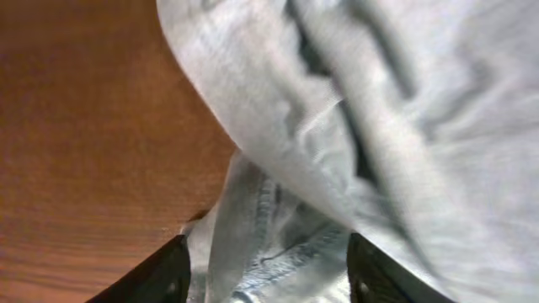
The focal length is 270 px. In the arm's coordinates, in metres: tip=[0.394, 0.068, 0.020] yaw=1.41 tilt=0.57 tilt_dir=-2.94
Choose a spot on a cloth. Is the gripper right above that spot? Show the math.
Cloth: at (369, 95)
Going straight down, the gripper lands at: (279, 234)
Offset right in the picture ~ 0.037 m
Offset up in the picture ~ 0.056 m
Picture right, in the arm's axes = (cos(yaw), sin(yaw)) = (cos(1.41), sin(1.41)) = (0.160, 0.987)
Picture up, in the arm's axes = (-sin(yaw), cos(yaw)) = (-0.987, 0.160)
Move = offset right * picture right + offset up * picture up = 0.037 * (0.160, 0.987) + 0.056 * (-0.987, 0.160) = (-0.049, 0.045) m
New position = tip + move = (0.394, 0.068) + (-0.049, 0.045) = (0.345, 0.113) m
Length of the move = sqrt((-0.049)**2 + 0.045**2) = 0.067 m
Lined up (within 0.02 m)? 0.067 >= 0.02, so no
